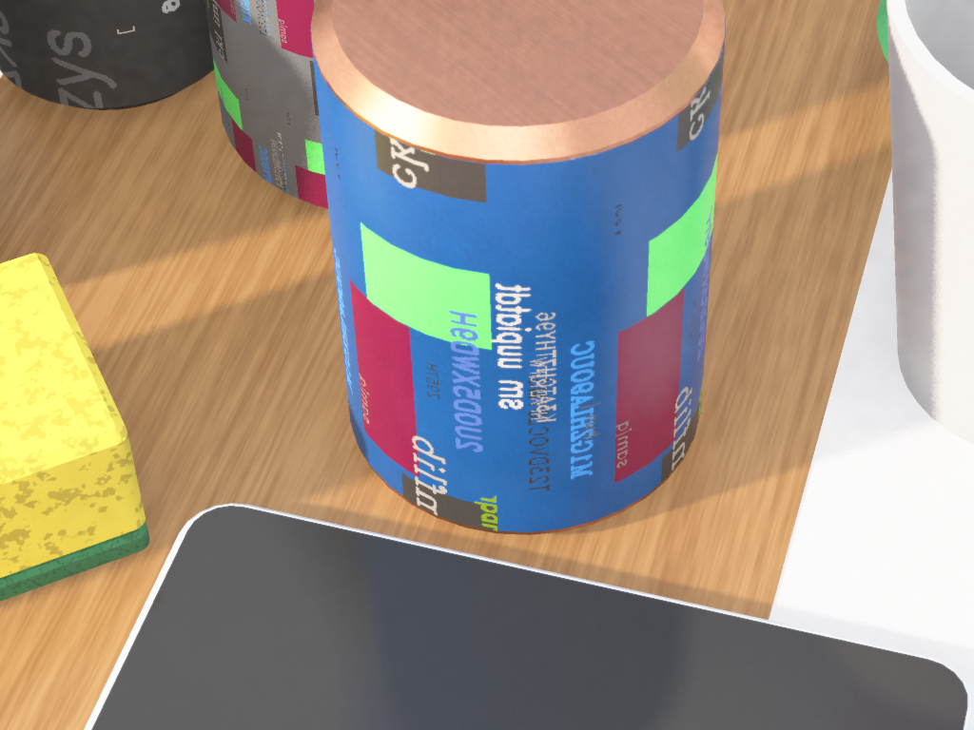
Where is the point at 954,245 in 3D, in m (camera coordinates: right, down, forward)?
(0.089, -0.023, 0.452)

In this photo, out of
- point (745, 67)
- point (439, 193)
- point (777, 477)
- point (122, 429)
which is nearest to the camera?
point (439, 193)

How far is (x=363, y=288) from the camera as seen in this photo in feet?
1.459

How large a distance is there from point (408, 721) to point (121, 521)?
7.4 centimetres

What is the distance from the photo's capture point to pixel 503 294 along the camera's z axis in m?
0.425

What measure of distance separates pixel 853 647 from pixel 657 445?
2.21 inches

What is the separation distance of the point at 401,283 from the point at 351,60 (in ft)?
0.144

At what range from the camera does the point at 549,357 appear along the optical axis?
1.436 ft

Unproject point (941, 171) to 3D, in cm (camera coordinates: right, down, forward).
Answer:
(8.4, -3.6, 44.0)

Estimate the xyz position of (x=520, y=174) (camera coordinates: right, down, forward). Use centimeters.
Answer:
(0.6, -3.2, 40.3)

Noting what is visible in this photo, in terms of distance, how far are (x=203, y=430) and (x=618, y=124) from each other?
14.0 cm

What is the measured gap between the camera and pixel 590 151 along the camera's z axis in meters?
0.402

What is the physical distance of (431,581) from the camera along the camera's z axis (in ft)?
1.521

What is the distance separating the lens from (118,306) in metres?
0.527

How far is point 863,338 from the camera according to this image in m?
0.516

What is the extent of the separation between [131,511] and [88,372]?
0.095ft

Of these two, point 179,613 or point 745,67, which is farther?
point 745,67

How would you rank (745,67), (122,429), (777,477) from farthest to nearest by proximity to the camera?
(745,67), (777,477), (122,429)

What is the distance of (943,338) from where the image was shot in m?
0.476

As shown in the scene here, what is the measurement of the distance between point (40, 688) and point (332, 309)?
112 millimetres

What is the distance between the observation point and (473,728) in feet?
1.446

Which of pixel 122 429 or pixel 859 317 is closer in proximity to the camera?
pixel 122 429
